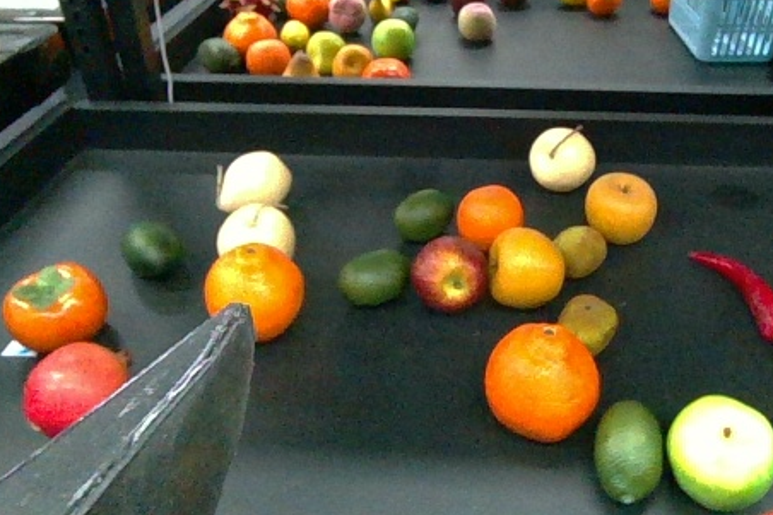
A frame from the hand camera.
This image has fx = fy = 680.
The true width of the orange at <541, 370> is 9.7 cm.
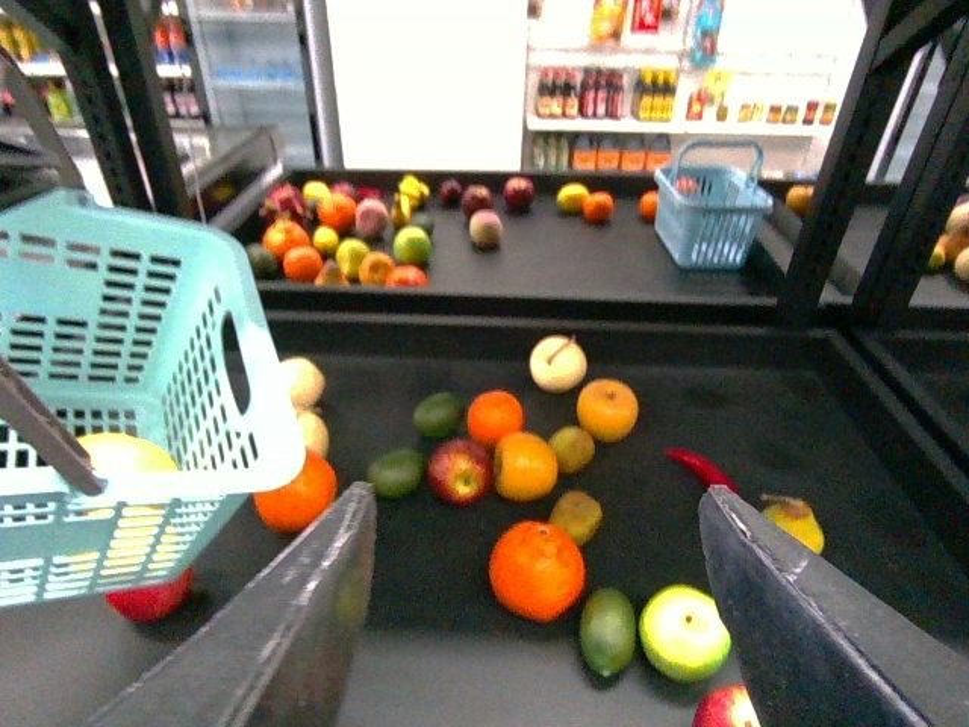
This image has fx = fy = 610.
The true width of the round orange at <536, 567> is 9.8 cm.
